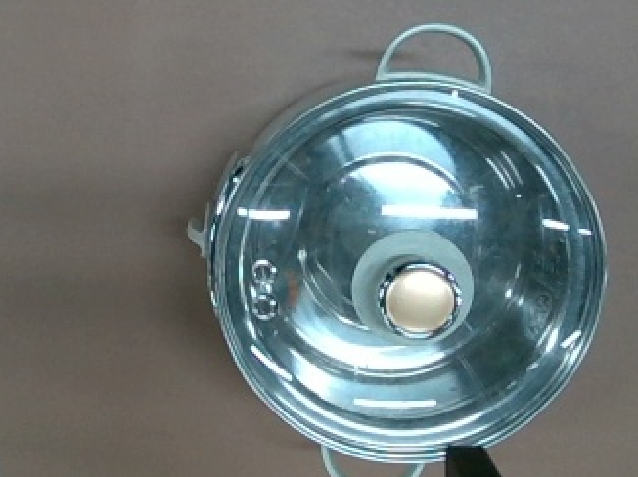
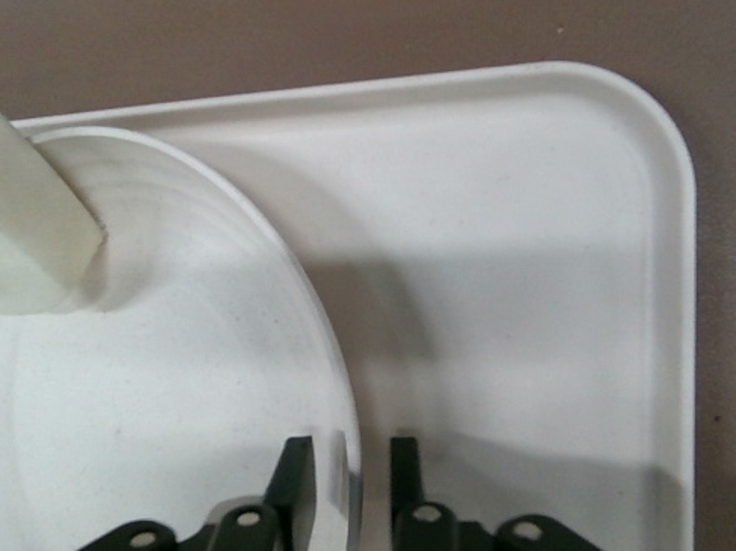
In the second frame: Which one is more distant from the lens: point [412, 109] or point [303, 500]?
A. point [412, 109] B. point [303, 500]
A.
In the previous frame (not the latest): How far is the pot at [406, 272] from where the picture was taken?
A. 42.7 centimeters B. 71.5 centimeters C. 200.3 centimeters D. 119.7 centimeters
A.
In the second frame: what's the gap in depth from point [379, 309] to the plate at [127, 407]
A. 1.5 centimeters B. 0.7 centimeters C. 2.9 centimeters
C.
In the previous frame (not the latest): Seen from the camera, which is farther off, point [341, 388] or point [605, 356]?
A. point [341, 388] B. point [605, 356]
B.
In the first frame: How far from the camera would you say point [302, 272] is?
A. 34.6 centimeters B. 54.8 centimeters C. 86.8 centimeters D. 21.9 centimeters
B.
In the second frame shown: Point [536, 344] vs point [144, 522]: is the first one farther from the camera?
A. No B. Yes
B.
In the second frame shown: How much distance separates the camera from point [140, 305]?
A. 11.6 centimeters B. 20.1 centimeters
B.
